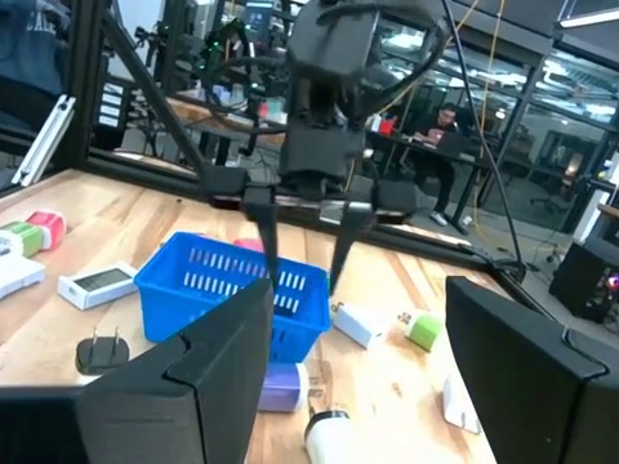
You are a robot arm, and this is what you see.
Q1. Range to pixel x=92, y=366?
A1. 263 mm

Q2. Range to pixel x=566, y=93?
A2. 4513 mm

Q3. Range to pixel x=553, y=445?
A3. 63 mm

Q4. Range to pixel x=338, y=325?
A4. 437 mm

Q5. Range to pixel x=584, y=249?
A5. 3156 mm

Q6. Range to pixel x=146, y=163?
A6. 711 mm

